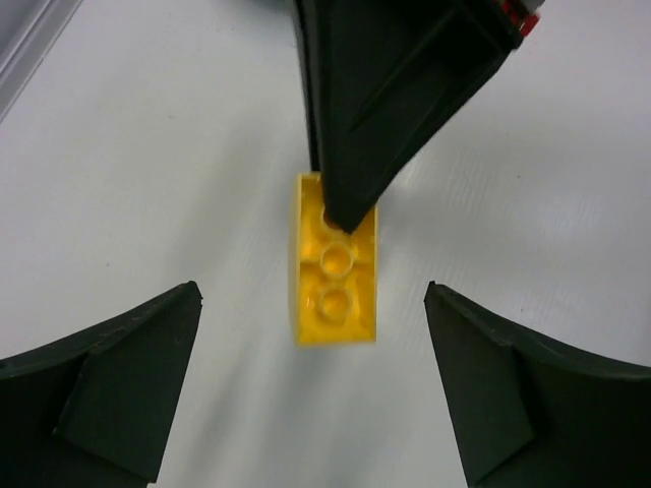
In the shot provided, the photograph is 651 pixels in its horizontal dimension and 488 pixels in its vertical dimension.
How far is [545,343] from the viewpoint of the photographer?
9.0cm

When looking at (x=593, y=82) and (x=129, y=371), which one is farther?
(x=593, y=82)

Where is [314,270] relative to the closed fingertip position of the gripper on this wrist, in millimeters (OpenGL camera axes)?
(1, 9, 3)

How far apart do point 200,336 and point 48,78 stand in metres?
0.287

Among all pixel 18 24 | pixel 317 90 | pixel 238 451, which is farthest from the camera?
pixel 18 24

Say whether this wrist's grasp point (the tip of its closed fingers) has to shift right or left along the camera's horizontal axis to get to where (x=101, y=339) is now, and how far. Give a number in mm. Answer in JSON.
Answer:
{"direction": "left", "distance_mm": 46}

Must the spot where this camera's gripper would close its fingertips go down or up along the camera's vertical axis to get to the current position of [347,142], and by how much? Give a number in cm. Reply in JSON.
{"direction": "up", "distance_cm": 5.3}

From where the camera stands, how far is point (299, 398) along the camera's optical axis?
314mm

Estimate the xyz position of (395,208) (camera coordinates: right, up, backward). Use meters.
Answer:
(0.057, 0.031, -0.347)

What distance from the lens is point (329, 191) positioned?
0.140m

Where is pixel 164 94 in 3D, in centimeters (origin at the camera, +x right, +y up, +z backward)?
(-15.5, 14.1, -37.1)

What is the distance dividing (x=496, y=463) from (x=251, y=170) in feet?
1.011

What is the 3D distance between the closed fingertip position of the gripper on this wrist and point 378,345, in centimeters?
19.0

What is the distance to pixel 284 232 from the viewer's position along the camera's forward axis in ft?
1.124

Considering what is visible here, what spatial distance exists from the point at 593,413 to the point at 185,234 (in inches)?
12.97

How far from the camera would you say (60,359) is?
0.079 m

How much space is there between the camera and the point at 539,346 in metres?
0.086

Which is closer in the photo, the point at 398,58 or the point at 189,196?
the point at 398,58

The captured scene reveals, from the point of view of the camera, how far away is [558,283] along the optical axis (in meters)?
0.333

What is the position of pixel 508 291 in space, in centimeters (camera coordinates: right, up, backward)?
(14.9, -3.9, -33.2)

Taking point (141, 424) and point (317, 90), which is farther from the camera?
point (317, 90)

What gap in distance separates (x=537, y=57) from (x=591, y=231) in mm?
175

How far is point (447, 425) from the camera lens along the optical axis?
0.309m

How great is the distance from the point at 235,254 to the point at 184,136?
0.398ft

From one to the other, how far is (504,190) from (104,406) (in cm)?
34.4

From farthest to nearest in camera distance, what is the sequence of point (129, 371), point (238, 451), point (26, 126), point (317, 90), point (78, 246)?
point (26, 126), point (78, 246), point (238, 451), point (317, 90), point (129, 371)

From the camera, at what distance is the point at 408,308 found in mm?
329
